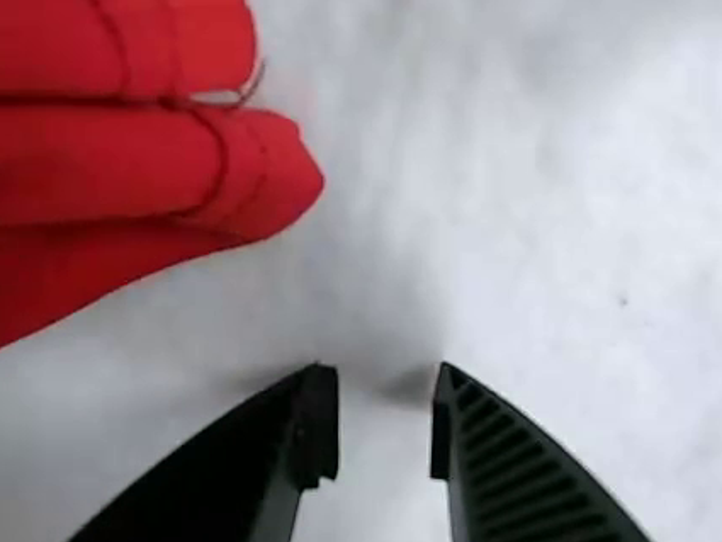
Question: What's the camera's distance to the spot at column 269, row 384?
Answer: About 5.1 in.

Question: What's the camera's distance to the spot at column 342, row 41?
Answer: About 4.4 in.

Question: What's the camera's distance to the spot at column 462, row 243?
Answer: About 4.7 in.

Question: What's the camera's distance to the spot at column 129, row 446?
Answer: About 5.3 in.

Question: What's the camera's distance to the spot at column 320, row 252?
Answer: About 4.8 in.

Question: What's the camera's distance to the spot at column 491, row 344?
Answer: About 4.9 in.

